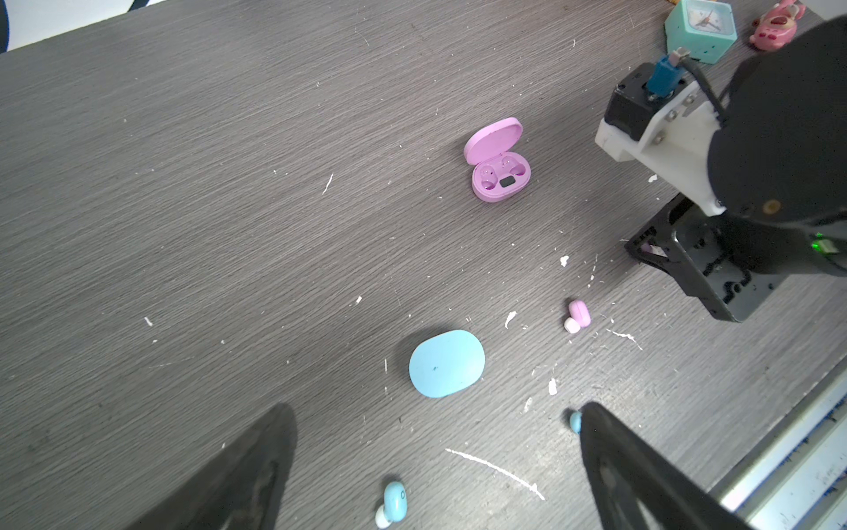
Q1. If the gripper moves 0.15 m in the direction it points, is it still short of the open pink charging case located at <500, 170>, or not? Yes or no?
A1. yes

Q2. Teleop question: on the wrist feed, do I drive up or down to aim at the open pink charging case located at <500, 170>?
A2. up

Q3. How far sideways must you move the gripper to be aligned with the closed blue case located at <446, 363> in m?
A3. right: 0.011 m

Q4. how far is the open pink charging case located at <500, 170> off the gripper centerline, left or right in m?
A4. right: 0.066 m

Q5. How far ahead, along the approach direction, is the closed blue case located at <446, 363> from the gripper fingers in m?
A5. ~0.100 m

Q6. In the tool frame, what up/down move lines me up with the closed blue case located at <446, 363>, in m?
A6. down: 0.080 m

